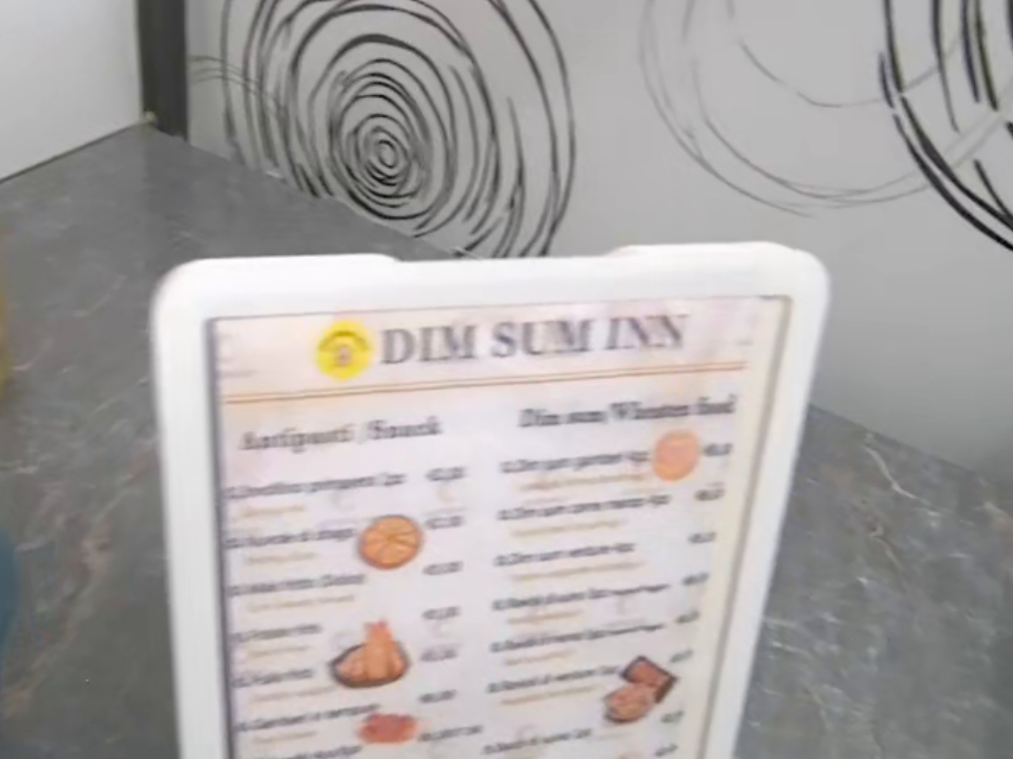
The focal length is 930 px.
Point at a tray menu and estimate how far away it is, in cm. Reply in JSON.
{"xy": [482, 475], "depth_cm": 22.9}
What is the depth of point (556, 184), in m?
0.655
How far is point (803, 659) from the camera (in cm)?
41.7
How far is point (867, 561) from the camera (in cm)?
46.7
